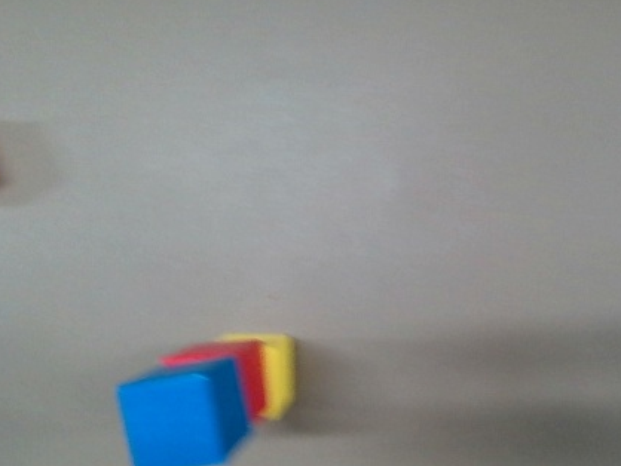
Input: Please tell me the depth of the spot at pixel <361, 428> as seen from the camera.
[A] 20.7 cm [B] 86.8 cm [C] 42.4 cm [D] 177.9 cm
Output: C
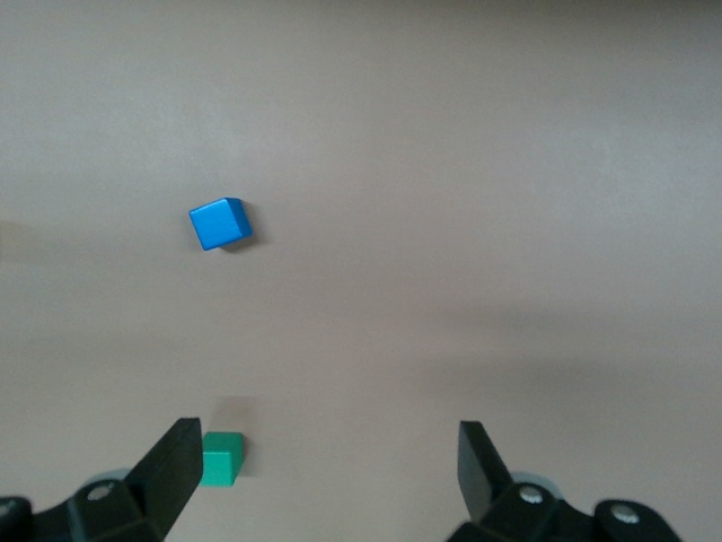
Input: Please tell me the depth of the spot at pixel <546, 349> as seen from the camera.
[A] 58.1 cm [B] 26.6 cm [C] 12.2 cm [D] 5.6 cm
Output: A
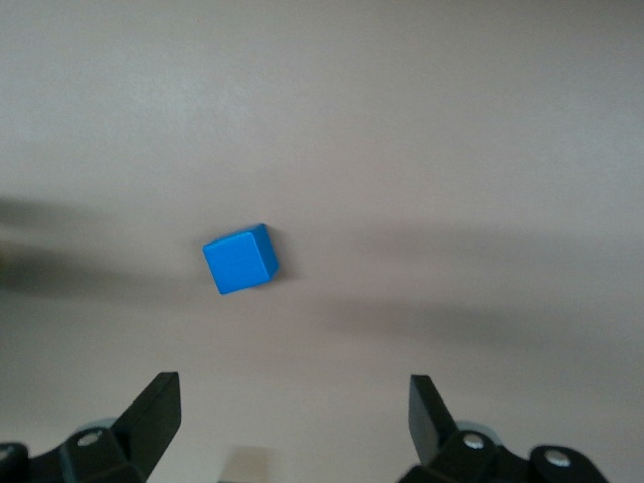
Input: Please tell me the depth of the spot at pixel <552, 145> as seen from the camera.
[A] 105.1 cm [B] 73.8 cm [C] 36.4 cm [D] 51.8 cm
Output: C
